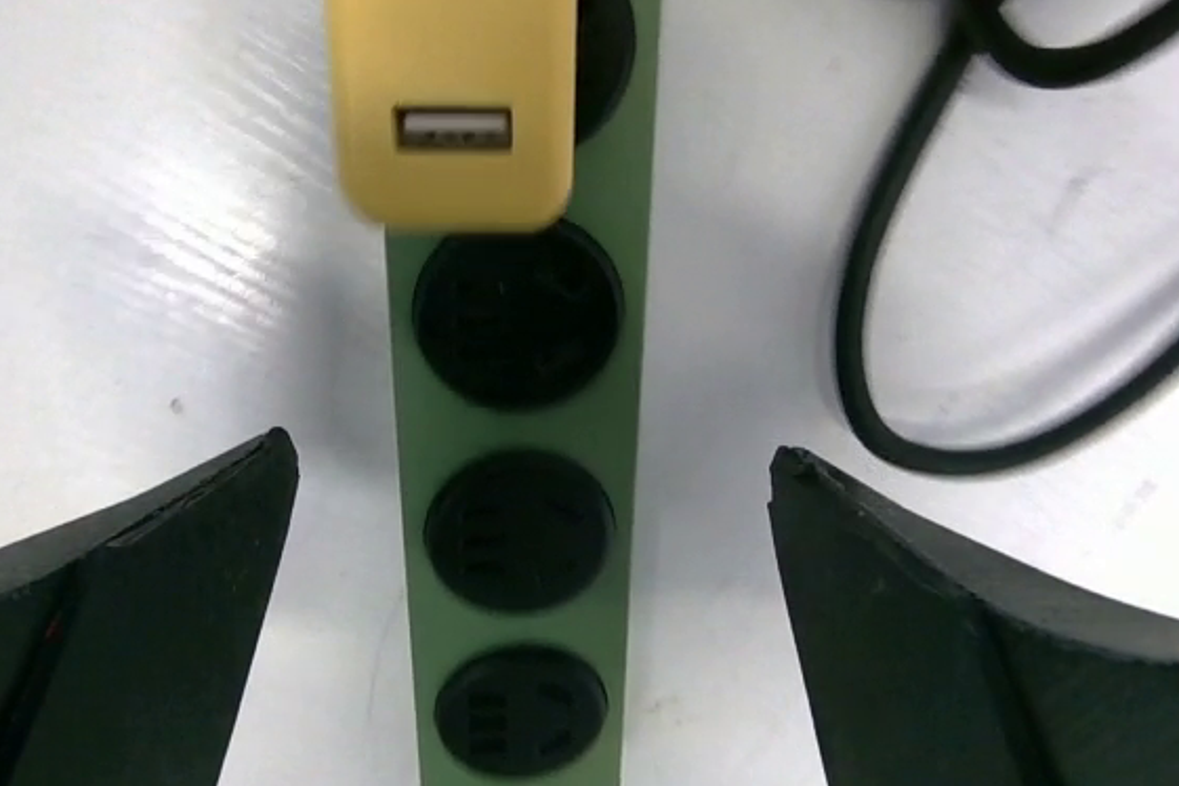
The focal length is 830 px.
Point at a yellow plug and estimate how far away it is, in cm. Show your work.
Position in the image: (448, 40)
Edge pixels: (328, 43), (574, 43)
Span in pixels = 574 − 328 = 246 px
Real span ≈ 2.5 cm
Depth = focal length × real span ÷ span in pixels = 830 × 2.5 ÷ 246 = 8.4 cm
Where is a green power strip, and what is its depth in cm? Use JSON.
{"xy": [518, 486], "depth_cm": 15.3}
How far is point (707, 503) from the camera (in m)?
0.20
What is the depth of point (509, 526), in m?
0.16
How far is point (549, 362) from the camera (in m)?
0.14
